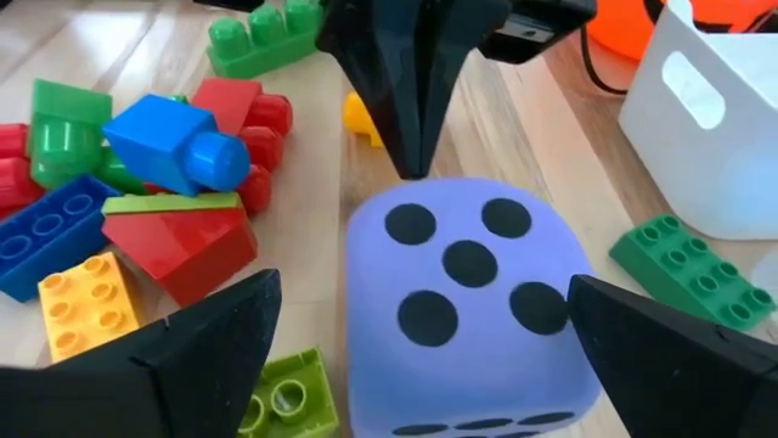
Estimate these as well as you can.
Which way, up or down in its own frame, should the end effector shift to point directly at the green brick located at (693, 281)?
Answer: down
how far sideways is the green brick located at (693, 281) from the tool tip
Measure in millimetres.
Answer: 135 mm right
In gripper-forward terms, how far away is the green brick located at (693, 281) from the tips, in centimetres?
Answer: around 7.0 cm
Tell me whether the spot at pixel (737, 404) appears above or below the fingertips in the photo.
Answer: below
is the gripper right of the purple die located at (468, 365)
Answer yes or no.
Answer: no
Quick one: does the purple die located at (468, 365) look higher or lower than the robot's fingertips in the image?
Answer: lower
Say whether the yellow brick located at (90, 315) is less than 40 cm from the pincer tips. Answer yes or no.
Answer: yes
